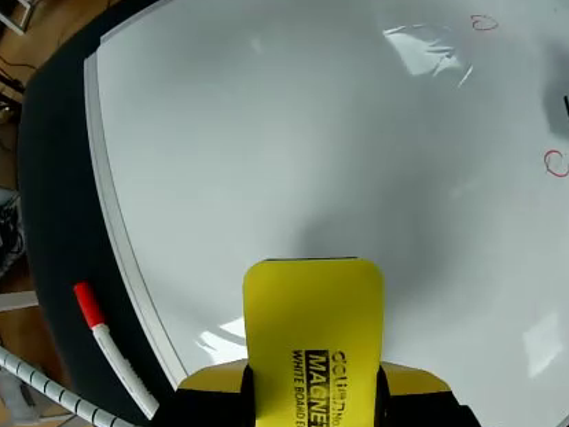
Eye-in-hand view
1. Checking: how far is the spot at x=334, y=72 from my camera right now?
Looks like 19.3 cm.
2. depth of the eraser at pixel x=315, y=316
That's 8.9 cm.
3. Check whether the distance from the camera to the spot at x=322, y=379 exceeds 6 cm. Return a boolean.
True
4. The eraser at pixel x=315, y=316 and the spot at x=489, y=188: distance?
Straight line: 16.7 cm.
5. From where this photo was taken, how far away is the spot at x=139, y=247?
18.8 cm or so.
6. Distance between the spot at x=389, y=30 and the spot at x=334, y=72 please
Roughly 6.9 cm.
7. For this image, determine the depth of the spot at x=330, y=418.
About 8.3 cm from the camera.
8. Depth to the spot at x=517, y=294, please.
Close to 15.6 cm.
